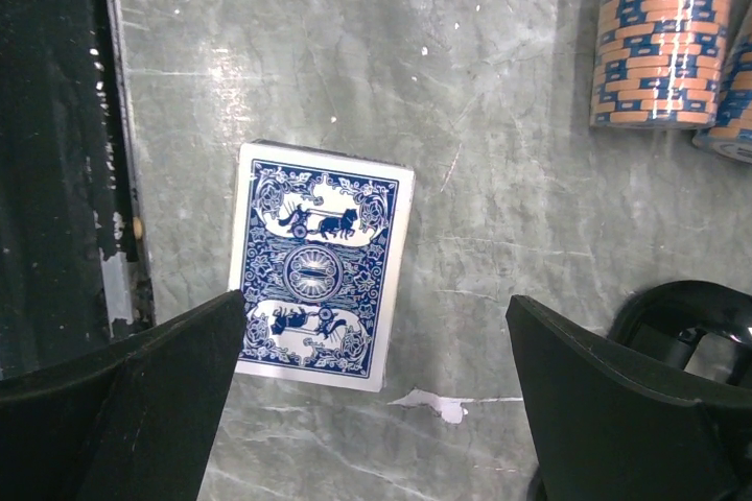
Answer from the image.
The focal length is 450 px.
The remaining forward travel before the fingers are even with the blue card deck seen at (x=323, y=203) is 0.040 m.
To be in line with the blue card deck seen at (x=323, y=203), the fingertips should slide 0.020 m to the left.
